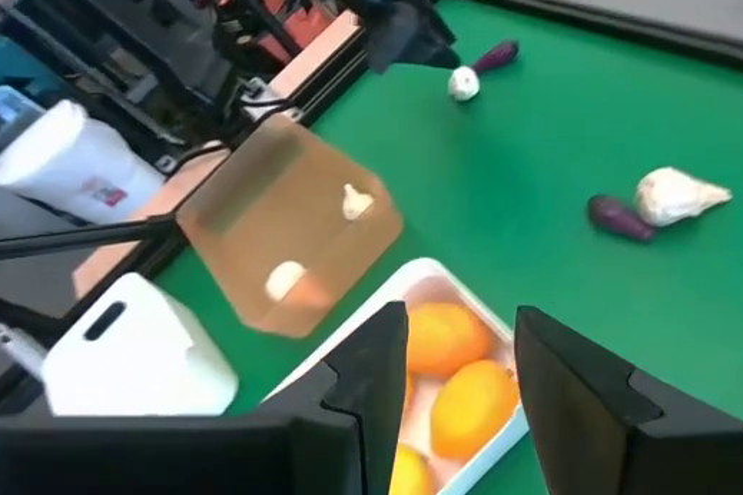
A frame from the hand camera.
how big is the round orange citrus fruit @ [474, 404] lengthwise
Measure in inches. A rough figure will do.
Maybe 3 inches.
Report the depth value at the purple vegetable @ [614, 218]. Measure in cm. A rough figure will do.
Close to 38 centimetres.
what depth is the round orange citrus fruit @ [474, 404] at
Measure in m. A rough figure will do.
That's 0.31 metres.
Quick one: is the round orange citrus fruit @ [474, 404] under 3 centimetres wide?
No
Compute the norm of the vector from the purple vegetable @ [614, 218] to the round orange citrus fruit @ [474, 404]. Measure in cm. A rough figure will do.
About 19 centimetres, straight-line.
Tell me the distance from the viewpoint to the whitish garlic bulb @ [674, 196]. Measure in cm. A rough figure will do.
It's roughly 34 centimetres from the lens.
